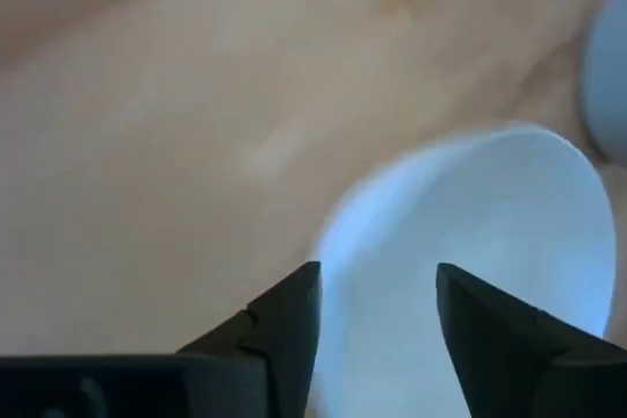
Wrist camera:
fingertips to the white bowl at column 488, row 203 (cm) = 9.3
